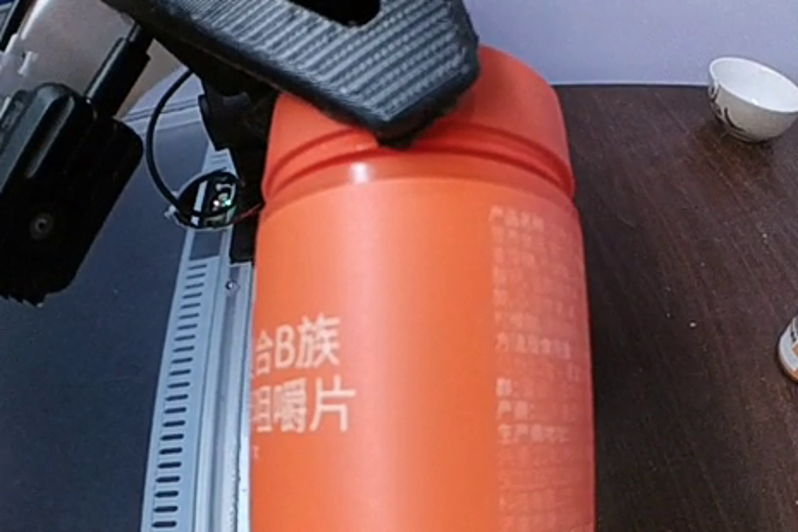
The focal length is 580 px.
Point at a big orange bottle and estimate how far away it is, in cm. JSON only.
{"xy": [423, 393], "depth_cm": 6.2}
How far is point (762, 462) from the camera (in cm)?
35.5
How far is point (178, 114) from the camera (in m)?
0.64
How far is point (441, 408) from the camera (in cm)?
6.2
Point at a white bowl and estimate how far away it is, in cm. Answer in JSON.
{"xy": [743, 109], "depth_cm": 51.7}
